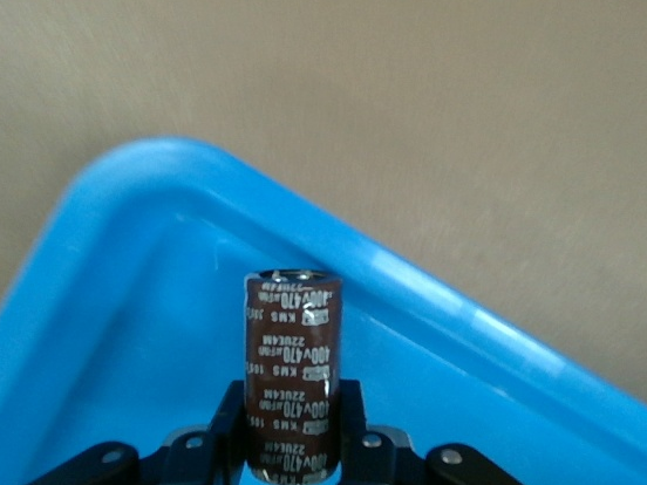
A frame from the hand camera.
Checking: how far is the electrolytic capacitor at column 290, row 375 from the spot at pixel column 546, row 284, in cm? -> Approximately 11.3cm.
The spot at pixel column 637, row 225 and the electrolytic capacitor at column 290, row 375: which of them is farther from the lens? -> The spot at pixel column 637, row 225.
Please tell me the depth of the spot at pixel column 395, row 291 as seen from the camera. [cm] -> Approximately 13.9cm.
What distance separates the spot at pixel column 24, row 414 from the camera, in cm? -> Approximately 14.6cm.
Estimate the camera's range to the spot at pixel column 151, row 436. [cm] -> Approximately 16.4cm.
